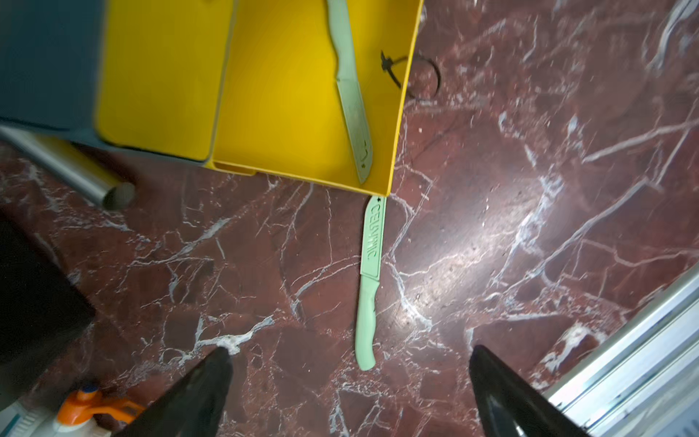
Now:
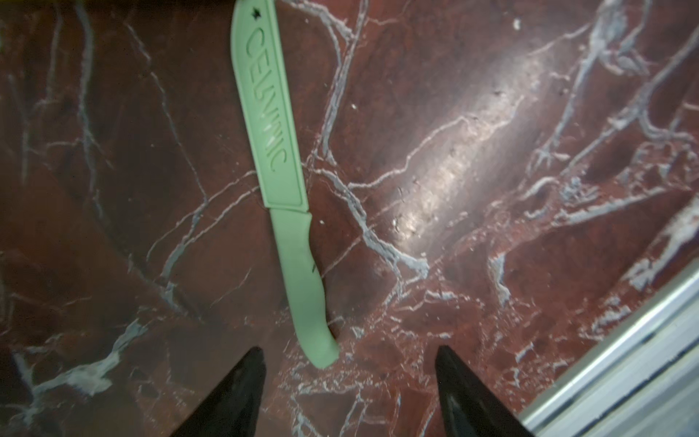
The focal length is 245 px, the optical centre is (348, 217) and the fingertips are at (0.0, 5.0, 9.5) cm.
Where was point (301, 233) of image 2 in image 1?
[373, 290]
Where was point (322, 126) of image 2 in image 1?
[393, 244]
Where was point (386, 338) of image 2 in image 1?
[401, 364]
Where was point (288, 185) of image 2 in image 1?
[373, 267]
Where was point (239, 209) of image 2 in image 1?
[344, 271]
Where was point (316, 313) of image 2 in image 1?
[368, 336]
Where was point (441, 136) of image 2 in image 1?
[446, 261]
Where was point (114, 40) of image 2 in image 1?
[319, 194]
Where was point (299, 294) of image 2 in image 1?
[363, 321]
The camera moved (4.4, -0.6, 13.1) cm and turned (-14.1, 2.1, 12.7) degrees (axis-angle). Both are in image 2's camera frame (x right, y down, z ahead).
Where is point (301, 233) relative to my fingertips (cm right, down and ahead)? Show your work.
Match in image 1: (373, 290)
Lens distortion: small
Corrected for the turn = (373, 290) rotated by (14.1, -2.1, -12.7) degrees = (371, 222)
Shift in x = 371 - 301 = 70 px
Pixels from centre = 371 - 348 = 23 px
Depth = (focal length * move right - pixels from centre * move ahead) / shift = (245 * 4.4 - 23 * 13.1) / 70 = (1078 - 301.3) / 70 = 776.7 / 70 = 11.1 cm
Right of the camera = (x - centre x) * depth / focal length = (301 - 348) * 11.1 / 245 = -2.1 cm
Down from the camera = (y - centre y) * depth / focal length = (233 - 217) * 11.1 / 245 = 0.7 cm
From the fingertips = (right, down, depth) - fingertips = (-2.1, 0.7, 11.1) - (0.0, 5.0, 9.5) = (-2.1, -4.3, 1.6) cm
Between the fingers? no
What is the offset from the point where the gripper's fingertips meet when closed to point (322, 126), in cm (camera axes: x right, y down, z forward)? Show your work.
Match in image 1: (393, 244)
Lens distortion: small
Corrected for the turn = (393, 244) rotated by (14.1, -2.1, -12.7) degrees = (382, 174)
Shift in x = 382 - 322 = 60 px
Pixels from centre = 382 - 348 = 34 px
Depth = (focal length * move right - pixels from centre * move ahead) / shift = (245 * 4.4 - 34 * 13.1) / 60 = (1078 - 445.4) / 60 = 632.6 / 60 = 10.5 cm
Right of the camera: about -1.1 cm
Down from the camera: about -3.7 cm
From the fingertips = (right, down, depth) - fingertips = (-1.1, -3.7, 10.5) - (0.0, 5.0, 9.5) = (-1.1, -8.7, 1.0) cm
Between the fingers? no
